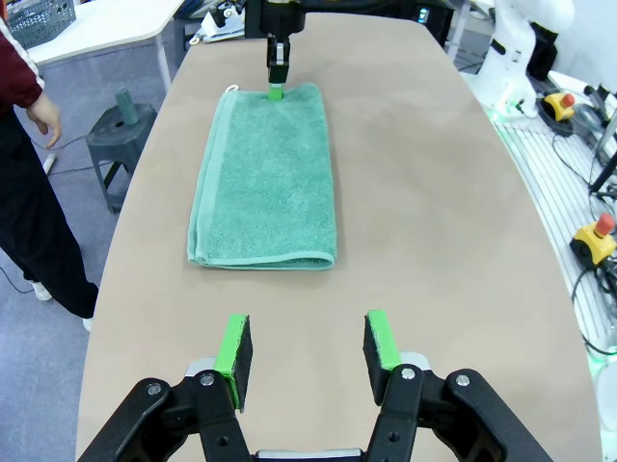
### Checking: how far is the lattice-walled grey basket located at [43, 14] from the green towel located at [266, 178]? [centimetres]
About 110.9 cm

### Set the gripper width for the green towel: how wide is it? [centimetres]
About 17.7 cm

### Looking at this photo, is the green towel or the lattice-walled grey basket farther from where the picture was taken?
The lattice-walled grey basket

